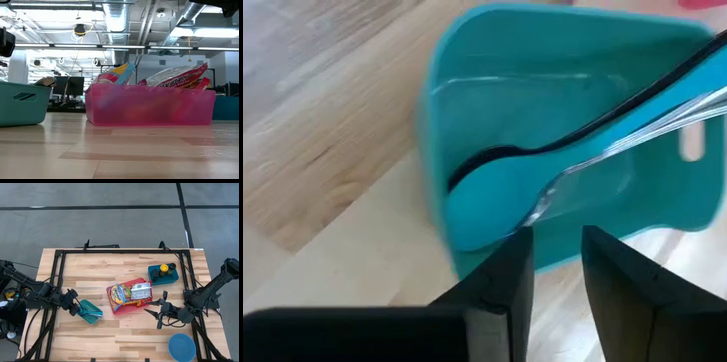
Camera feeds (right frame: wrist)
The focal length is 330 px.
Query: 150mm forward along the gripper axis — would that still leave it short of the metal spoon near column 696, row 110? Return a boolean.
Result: False
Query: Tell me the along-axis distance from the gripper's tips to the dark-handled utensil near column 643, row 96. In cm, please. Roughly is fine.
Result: 7cm
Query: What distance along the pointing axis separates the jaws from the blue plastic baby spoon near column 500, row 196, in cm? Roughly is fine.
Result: 4cm
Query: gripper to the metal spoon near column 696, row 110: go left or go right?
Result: Right
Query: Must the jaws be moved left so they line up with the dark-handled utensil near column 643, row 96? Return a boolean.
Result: False
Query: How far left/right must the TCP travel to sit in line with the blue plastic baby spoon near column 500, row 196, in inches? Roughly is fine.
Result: Left: 1in
